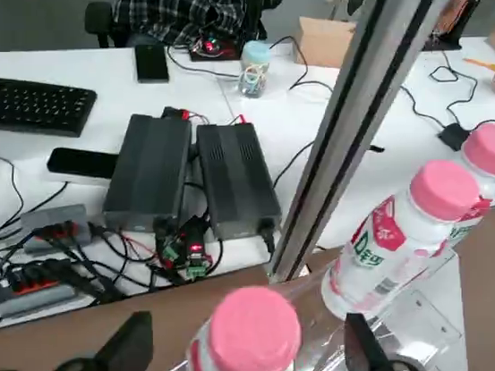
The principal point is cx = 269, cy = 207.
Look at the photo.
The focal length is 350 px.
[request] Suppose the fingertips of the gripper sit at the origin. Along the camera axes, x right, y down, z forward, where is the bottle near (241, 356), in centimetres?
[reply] (-0.3, 0.9, -1.8)
